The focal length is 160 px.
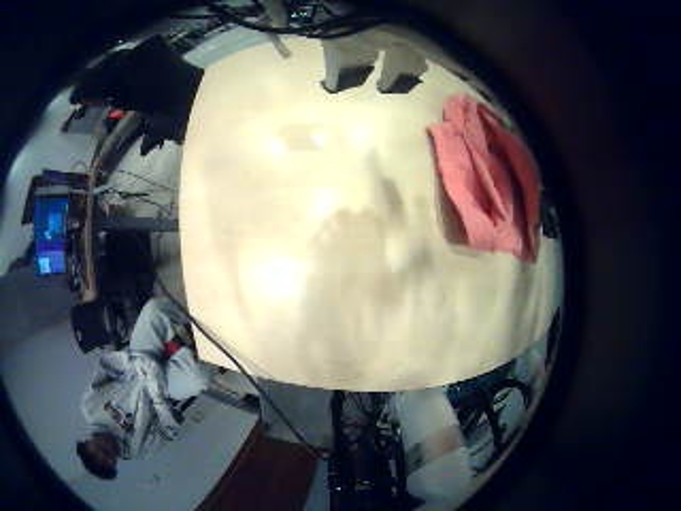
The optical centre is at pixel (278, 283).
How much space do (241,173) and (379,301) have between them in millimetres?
245

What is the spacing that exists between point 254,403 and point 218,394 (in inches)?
17.58

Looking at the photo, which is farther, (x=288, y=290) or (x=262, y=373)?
(x=262, y=373)

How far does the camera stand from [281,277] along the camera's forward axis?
0.201 metres

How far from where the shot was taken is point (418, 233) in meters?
0.137

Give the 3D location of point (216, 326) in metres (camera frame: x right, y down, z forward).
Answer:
(-0.107, 0.075, 0.257)

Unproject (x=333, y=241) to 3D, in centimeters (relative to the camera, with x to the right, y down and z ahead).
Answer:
(6.2, -4.8, 17.3)

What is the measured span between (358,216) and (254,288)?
0.522 ft

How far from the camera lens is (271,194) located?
0.185 metres

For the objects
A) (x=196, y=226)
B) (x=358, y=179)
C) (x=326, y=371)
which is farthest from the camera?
(x=196, y=226)

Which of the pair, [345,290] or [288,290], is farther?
[288,290]

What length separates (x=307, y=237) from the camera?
18.1 cm

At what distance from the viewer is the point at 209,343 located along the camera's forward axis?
0.886 feet

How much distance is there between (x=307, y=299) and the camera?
195mm

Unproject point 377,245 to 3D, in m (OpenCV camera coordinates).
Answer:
(0.110, -0.042, 0.157)

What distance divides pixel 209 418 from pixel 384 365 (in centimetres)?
177.2

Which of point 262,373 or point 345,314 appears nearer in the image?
point 345,314

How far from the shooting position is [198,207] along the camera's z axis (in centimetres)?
22.5

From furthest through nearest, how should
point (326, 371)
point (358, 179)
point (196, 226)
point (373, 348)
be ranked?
point (196, 226)
point (326, 371)
point (373, 348)
point (358, 179)

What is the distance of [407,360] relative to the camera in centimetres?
16.3

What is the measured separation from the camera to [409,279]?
150 millimetres

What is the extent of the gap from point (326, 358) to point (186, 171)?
15.12 inches

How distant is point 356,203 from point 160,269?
189.2 centimetres
